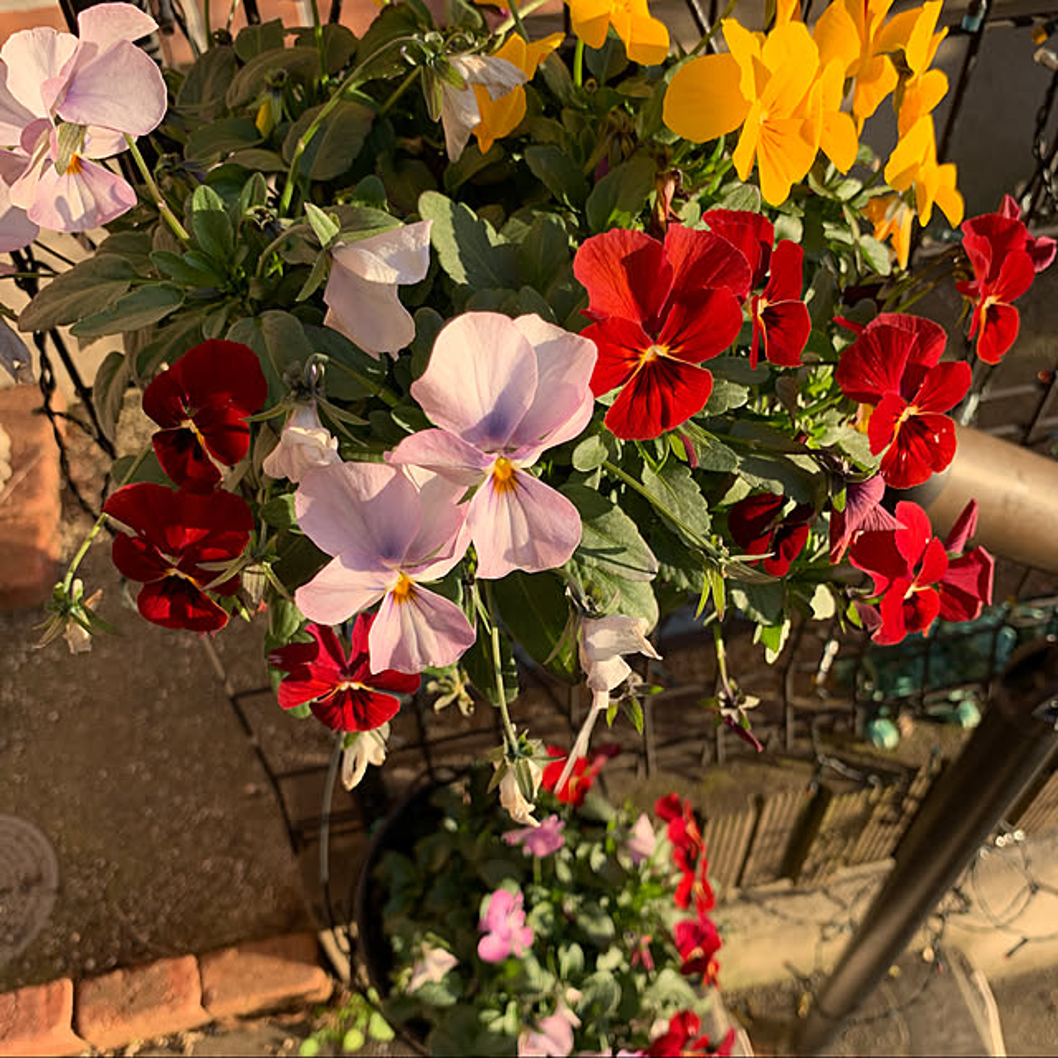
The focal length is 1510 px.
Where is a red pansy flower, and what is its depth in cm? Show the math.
Location: (658, 321)
Opposite edges: (642, 438), (673, 225)
Apparent size = sqrt((673 - 642)^2 + (438 - 225)^2) = 215 px
Real size ≈ 5.3 cm
Depth = focal length * real size / apparent size = 1510 * 5.3 / 215 = 37.2 cm
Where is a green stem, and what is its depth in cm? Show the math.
Location: (328, 114)
Opposite edges: (280, 212), (395, 37)
Apparent size = sqrt((395 - 280)^2 + (212 - 37)^2) = 209 px
Real size ≈ 5.8 cm
Depth = focal length * real size / apparent size = 1510 * 5.8 / 209 = 41.9 cm
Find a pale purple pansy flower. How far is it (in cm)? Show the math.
Location: (503, 432)
Opposite edges: (493, 313), (516, 567)
Apparent size = sqrt((516 - 493)^2 + (567 - 313)^2) = 255 px
Real size ≈ 5.9 cm
Depth = focal length * real size / apparent size = 1510 * 5.9 / 255 = 34.9 cm
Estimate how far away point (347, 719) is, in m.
0.449
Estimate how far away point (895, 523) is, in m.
0.420
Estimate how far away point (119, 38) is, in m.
0.363
